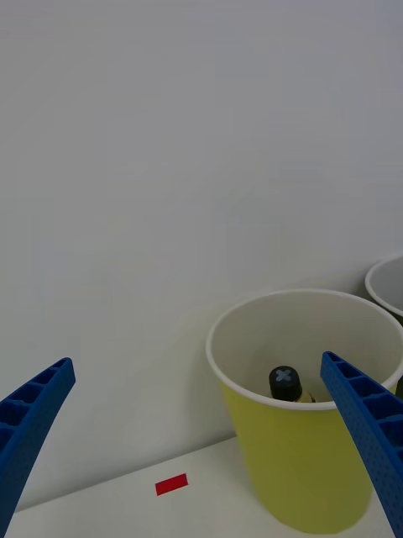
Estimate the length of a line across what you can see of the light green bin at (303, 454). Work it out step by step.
Physical size ≈ 28.3 cm
Edges: (267, 509), (320, 290)
Apparent size = √((320 - 267)² + (509 - 290)²) = 225 px
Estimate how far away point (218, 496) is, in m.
0.439
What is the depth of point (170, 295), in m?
0.416
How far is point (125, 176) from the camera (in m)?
0.356
